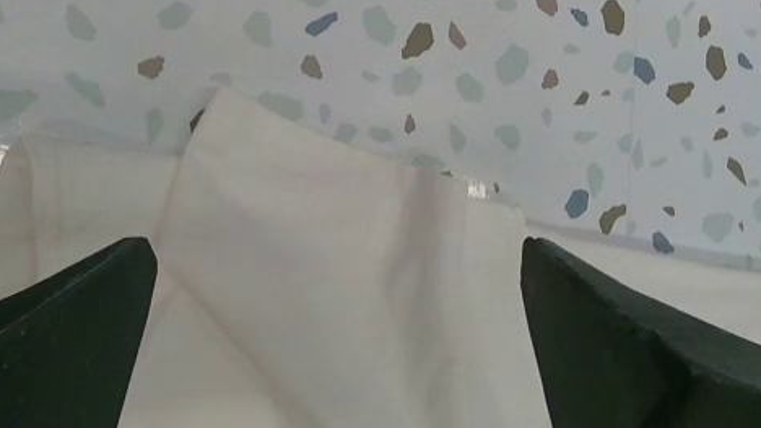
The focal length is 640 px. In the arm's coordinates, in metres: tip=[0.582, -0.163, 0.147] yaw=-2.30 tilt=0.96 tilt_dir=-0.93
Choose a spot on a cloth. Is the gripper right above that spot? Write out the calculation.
Cloth: at (335, 378)
Where the gripper would land: (261, 230)
Offset right in the image ~ 0.034 m
Offset up in the image ~ -0.064 m
Image right, in the arm's axes = (cos(yaw), sin(yaw)) = (cos(-2.30), sin(-2.30)) = (-0.666, -0.746)
Image up, in the arm's axes = (-sin(yaw), cos(yaw)) = (0.746, -0.666)
Move = offset right * image right + offset up * image up = 0.034 * (-0.666, -0.746) + (-0.064) * (0.746, -0.666) = (-0.070, 0.017) m
Goal = tip + move = (0.582, -0.163) + (-0.070, 0.017) = (0.512, -0.146) m
Length of the move = sqrt((-0.070)**2 + 0.017**2) = 0.072 m
Lined up (within 0.02 m)? 0.072 >= 0.02, so no
